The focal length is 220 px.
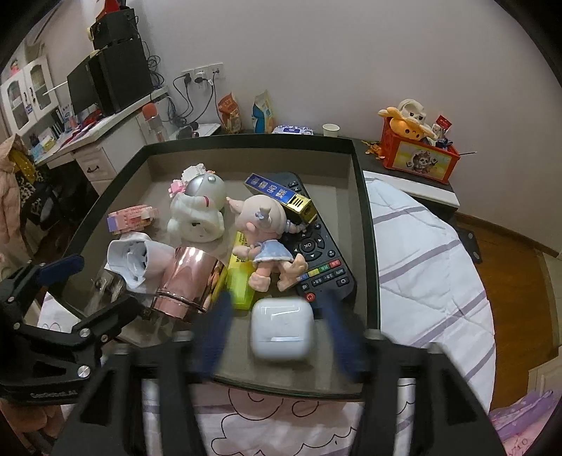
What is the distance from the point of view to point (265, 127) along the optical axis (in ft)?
2.85

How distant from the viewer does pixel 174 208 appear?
0.556 ft

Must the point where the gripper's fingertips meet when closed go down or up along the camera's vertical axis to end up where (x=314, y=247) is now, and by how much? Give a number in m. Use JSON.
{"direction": "up", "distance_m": 0.031}

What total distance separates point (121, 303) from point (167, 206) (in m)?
0.16

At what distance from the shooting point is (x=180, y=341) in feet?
0.23

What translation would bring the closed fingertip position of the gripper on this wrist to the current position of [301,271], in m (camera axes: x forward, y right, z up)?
(0.008, 0.015, 0.017)

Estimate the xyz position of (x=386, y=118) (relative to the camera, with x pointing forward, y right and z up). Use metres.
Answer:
(0.720, 0.458, 0.512)

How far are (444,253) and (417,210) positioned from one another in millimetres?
62

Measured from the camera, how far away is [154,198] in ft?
0.83

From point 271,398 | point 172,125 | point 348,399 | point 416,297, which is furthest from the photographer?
point 172,125

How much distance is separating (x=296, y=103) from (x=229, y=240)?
934 mm

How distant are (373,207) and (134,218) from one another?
0.827 feet

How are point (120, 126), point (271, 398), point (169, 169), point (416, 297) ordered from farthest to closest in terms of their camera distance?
point (120, 126) → point (169, 169) → point (416, 297) → point (271, 398)

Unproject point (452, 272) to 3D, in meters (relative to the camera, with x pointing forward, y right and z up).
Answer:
(0.162, 0.176, -0.031)

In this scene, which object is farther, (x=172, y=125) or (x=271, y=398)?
(x=172, y=125)

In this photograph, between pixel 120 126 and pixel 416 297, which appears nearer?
pixel 416 297

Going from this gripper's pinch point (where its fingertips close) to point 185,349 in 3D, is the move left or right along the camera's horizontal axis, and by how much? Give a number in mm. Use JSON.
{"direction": "left", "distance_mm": 35}

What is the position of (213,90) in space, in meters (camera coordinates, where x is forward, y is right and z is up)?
(0.859, -0.318, 0.752)

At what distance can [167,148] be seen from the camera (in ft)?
0.81

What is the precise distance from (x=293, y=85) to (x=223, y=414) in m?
1.08

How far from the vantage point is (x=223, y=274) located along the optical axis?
0.501ft

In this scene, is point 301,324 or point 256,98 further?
point 256,98

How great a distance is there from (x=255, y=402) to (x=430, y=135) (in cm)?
88.3

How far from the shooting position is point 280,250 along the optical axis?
154mm

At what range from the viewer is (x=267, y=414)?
0.378ft

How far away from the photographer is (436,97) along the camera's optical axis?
2.000 feet

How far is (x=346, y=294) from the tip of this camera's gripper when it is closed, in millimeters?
53
